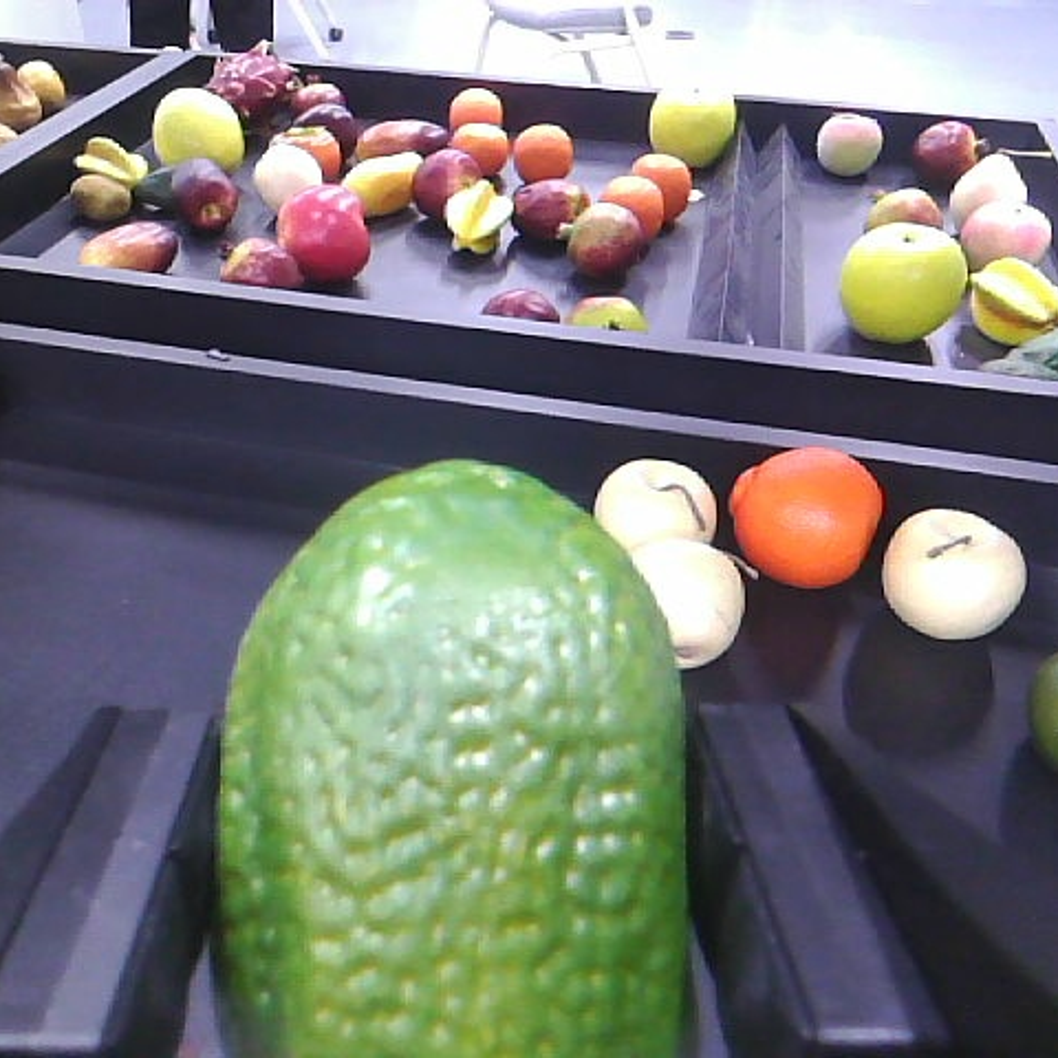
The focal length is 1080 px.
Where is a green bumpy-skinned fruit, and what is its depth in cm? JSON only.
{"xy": [450, 761], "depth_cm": 10.2}
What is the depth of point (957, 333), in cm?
108.1
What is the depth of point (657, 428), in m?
0.814
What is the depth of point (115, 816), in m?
0.096
